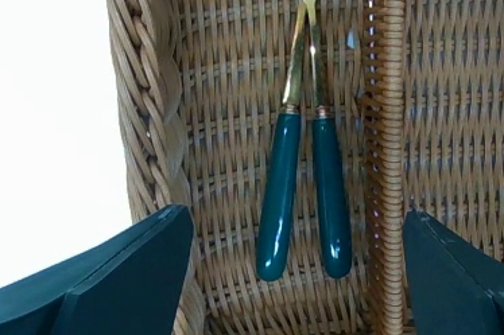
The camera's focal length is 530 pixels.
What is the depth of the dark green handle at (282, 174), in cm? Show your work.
Real size ≈ 8.2 cm
Endpoints: (268, 280), (291, 113)
Size in the image = √((291 - 268)² + (280 - 113)²) = 169 px
Distance = focal length · real size / size in the image = 530 · 8.2 / 169 = 25.7 cm
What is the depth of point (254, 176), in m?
0.258
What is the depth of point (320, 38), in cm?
24.5
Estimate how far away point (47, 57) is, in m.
0.237
